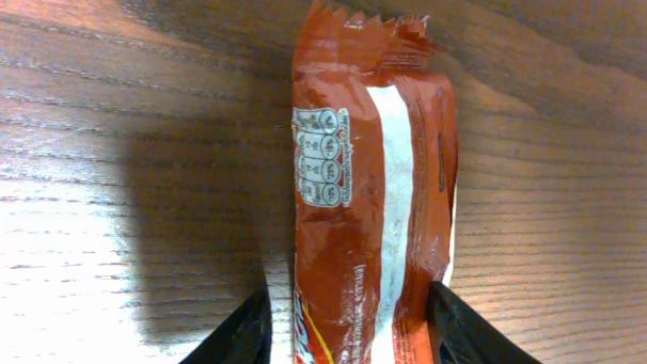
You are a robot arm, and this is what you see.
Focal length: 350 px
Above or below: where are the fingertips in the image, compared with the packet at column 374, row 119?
below
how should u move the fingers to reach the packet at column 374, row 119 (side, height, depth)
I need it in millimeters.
right by 8 millimetres, up by 54 millimetres and forward by 4 millimetres
